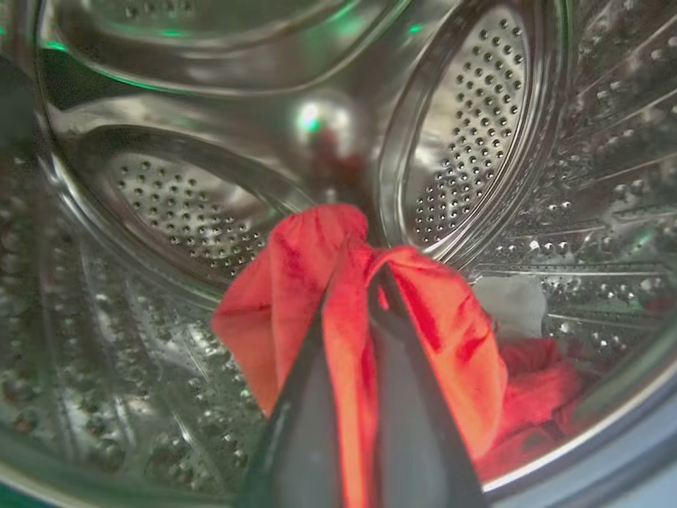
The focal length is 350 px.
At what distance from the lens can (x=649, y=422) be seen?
0.179 metres

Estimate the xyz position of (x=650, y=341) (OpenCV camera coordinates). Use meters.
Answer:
(0.201, 0.057, 0.205)

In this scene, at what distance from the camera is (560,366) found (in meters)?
0.254

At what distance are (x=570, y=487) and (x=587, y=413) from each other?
0.048 m

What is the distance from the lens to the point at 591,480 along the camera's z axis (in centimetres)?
18.9

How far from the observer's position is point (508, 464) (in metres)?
0.227

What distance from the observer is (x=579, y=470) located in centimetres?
19.7

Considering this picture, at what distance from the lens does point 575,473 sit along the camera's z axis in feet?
0.647

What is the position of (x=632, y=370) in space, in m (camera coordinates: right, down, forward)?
(0.188, 0.075, 0.206)

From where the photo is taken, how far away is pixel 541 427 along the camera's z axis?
0.762 feet

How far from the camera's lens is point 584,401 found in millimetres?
223

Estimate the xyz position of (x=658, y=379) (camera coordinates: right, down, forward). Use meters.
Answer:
(0.187, 0.074, 0.186)

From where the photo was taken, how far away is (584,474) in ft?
0.633
